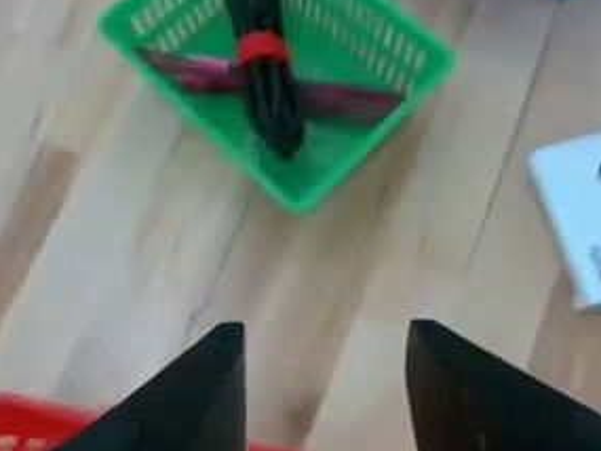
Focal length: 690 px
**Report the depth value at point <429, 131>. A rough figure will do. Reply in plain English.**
From where the picture was taken, point <429, 131> is about 39 centimetres away.

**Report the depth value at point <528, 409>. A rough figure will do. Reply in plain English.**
From where the picture was taken, point <528, 409> is about 7 centimetres away.

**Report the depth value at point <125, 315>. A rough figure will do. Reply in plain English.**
From where the picture was taken, point <125, 315> is about 36 centimetres away.

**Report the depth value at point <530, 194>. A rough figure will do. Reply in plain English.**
From where the picture was taken, point <530, 194> is about 37 centimetres away.

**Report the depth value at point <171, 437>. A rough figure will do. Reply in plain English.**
From where the picture was taken, point <171, 437> is about 7 centimetres away.

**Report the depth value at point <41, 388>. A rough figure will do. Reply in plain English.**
From where the picture was taken, point <41, 388> is about 35 centimetres away.

